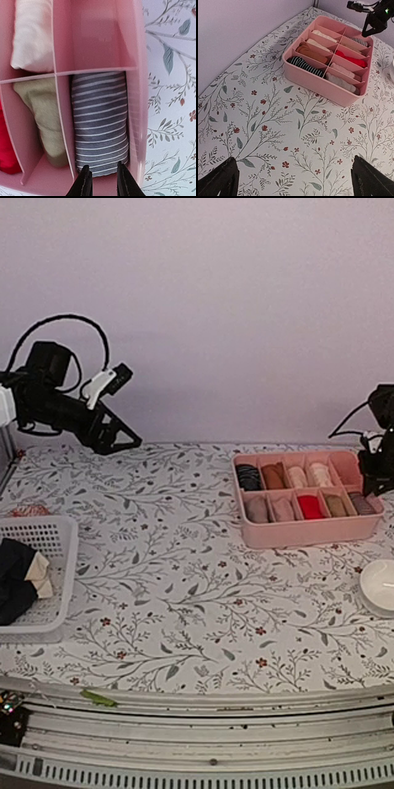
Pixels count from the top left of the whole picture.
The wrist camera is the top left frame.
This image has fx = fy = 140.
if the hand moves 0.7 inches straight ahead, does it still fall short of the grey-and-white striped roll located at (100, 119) Yes
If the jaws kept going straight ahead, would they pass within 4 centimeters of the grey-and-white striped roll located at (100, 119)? Yes
